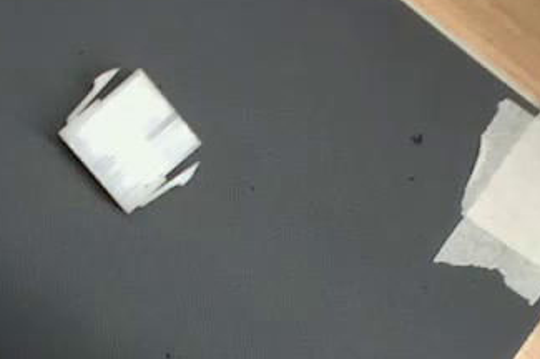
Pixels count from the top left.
**If the camera wanted to lean toward the terminal, which way would it lean, left or right?
Options: left | right**
left

**Would cropping away the right half of this picture keep the terminal in view?
Options: no | yes**
yes

